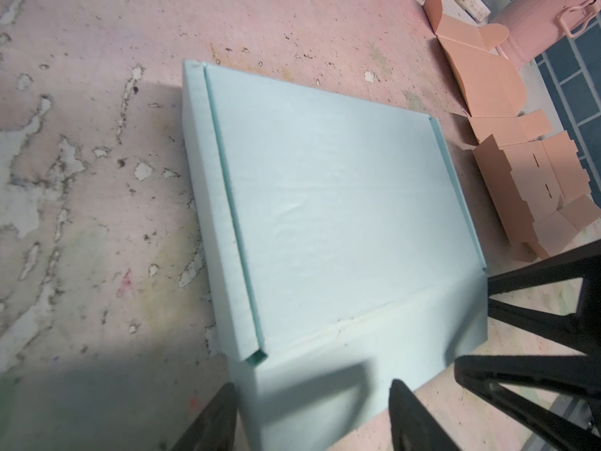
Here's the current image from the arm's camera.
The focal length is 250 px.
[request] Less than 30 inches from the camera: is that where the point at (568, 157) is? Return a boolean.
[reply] true
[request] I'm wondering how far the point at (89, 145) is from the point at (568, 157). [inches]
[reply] About 22.8 inches apart.
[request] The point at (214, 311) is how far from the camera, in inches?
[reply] It's roughly 4.5 inches from the lens.
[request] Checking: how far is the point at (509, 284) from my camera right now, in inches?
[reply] I'd estimate 5.8 inches.
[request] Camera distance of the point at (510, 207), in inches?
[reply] Estimated at 9.3 inches.
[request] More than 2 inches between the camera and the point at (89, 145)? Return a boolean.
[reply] true
